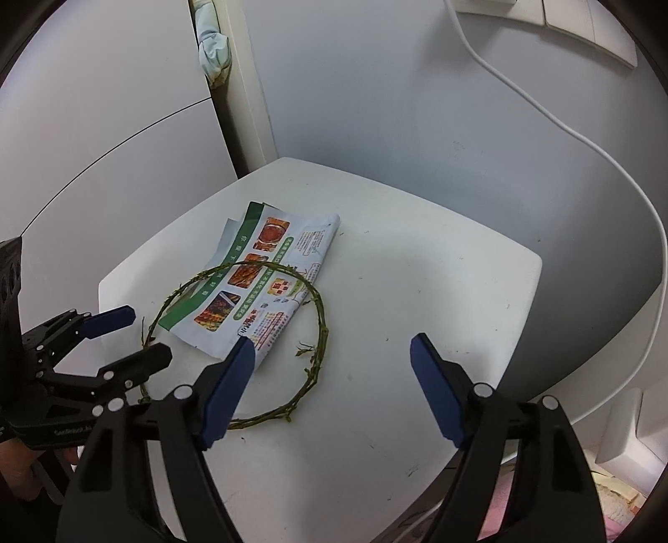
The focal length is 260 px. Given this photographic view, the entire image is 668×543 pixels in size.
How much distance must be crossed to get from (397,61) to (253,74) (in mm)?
269

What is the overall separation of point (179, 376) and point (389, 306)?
154 mm

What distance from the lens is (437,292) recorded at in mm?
167

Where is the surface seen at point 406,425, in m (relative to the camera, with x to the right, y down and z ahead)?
(0.039, 0.078, 0.114)

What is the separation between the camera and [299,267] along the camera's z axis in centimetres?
19.6

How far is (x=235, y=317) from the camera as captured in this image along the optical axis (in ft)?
0.562

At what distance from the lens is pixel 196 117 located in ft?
1.088

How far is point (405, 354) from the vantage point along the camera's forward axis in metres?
0.142

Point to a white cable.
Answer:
(585, 141)

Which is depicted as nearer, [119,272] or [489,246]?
[489,246]

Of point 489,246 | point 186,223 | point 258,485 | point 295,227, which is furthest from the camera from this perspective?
point 186,223

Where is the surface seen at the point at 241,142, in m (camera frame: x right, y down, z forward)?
(-0.181, -0.263, 0.435)

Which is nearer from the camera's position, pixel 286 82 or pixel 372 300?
pixel 372 300

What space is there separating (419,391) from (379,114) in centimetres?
27.8

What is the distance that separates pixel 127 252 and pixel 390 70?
19.17 inches

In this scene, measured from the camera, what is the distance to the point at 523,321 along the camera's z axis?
14.1 centimetres

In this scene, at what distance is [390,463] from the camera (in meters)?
0.101

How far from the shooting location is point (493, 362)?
5.00 inches
